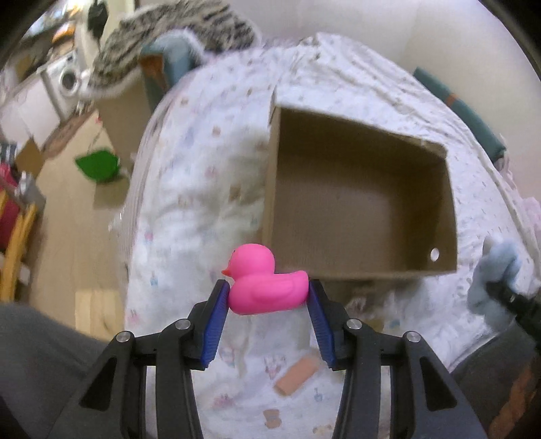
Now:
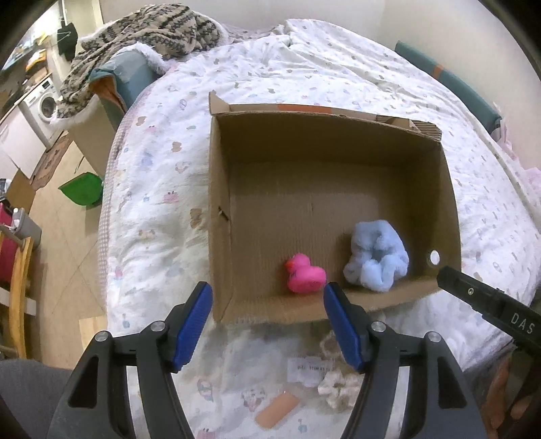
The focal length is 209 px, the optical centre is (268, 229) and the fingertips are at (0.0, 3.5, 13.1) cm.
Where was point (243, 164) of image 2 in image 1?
[286, 154]
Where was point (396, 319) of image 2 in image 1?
[401, 303]
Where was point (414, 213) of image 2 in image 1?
[417, 217]
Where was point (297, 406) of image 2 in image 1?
[314, 375]
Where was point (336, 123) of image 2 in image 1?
[367, 132]
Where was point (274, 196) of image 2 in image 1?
[308, 185]
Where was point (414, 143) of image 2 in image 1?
[425, 159]
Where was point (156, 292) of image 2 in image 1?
[190, 253]
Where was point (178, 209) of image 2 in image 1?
[217, 185]
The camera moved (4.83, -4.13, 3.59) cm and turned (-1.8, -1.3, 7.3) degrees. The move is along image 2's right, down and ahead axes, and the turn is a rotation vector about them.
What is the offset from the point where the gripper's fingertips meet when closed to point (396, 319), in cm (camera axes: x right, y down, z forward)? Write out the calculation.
Same point in image 1: (401, 303)
Lens distortion: too large to triangulate
Estimated depth ≈ 21.9 cm
Right of the camera ≈ 16.9 cm
Down from the camera ≈ 11.9 cm
Offset = (right, down, depth) − fingertips = (16.9, 11.9, 21.9) − (0.0, 3.5, 13.1) = (16.9, 8.4, 8.8) cm
Between the fingers? no
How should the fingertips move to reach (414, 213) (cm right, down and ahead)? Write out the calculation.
Same point in image 1: (417, 217)
Lens distortion: too large to triangulate
Estimated depth ≈ 26.1 cm
Right of the camera ≈ 22.3 cm
Down from the camera ≈ -2.5 cm
Offset = (right, down, depth) − fingertips = (22.3, -2.5, 26.1) − (0.0, 3.5, 13.1) = (22.3, -6.0, 13.0) cm
Between the fingers? no
